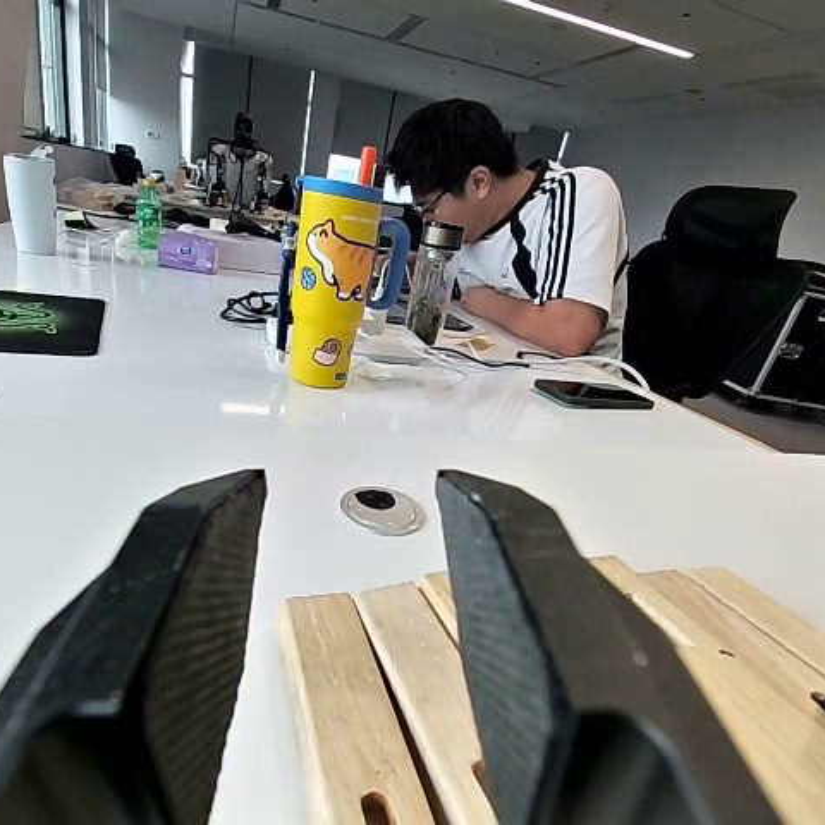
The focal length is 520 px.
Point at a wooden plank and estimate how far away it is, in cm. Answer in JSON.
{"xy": [358, 763], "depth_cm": 17.2}
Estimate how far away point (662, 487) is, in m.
0.475
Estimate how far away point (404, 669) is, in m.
0.210
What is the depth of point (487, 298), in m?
1.087
